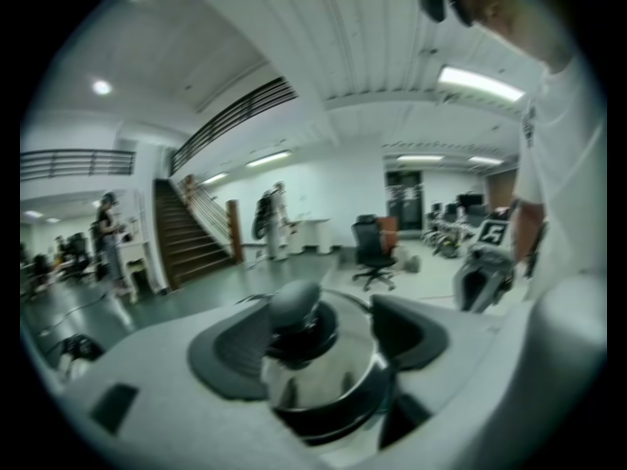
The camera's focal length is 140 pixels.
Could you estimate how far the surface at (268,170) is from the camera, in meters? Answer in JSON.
{"estimate_m": 3.50}
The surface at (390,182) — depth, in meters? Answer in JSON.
{"estimate_m": 4.85}
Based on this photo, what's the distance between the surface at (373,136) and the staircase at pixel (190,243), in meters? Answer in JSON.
{"estimate_m": 4.58}
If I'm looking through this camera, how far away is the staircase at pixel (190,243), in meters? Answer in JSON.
{"estimate_m": 2.24}
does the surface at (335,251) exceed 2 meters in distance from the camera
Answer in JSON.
{"estimate": true}
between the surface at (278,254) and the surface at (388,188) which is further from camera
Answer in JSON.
{"estimate": "surface at (388,188)"}
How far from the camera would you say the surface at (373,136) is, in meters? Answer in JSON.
{"estimate_m": 2.63}
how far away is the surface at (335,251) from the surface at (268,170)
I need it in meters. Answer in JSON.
{"estimate_m": 2.81}
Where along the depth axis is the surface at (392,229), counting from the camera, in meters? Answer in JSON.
{"estimate_m": 2.62}
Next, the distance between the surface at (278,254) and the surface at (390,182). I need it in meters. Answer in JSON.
{"estimate_m": 4.84}
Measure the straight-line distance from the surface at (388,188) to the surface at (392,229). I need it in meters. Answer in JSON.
{"estimate_m": 3.08}
